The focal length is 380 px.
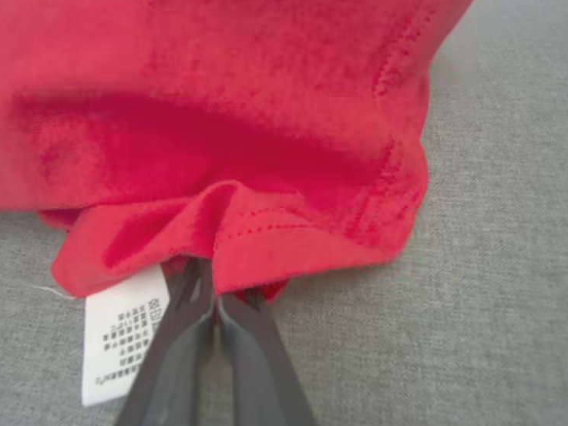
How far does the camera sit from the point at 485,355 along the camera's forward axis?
97mm

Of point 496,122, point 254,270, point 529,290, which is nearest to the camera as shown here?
point 254,270

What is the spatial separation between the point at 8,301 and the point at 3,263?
0.053ft

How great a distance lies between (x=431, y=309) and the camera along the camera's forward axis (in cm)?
10.4

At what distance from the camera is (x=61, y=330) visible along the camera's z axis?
0.100m

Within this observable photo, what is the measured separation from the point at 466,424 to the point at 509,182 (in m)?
0.076

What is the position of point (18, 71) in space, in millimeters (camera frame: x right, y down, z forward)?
(-62, -33, 80)

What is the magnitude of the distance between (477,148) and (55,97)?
13.3 cm

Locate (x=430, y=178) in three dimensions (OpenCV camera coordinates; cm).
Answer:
(4.7, -1.1, 13.2)

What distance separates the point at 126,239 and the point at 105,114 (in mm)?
33

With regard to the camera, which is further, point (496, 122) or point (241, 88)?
point (496, 122)

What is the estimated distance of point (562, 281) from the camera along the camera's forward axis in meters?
0.109

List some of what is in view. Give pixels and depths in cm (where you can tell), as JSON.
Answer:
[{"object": "red hem", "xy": [261, 245]}, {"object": "red garment", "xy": [199, 92], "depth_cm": 9.4}, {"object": "care label", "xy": [122, 346]}]

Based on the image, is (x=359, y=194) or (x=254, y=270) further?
(x=359, y=194)

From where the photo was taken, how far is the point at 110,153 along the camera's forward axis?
0.097 metres

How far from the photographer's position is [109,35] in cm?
8.4

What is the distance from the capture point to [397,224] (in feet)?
0.380

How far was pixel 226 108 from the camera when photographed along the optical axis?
97 mm
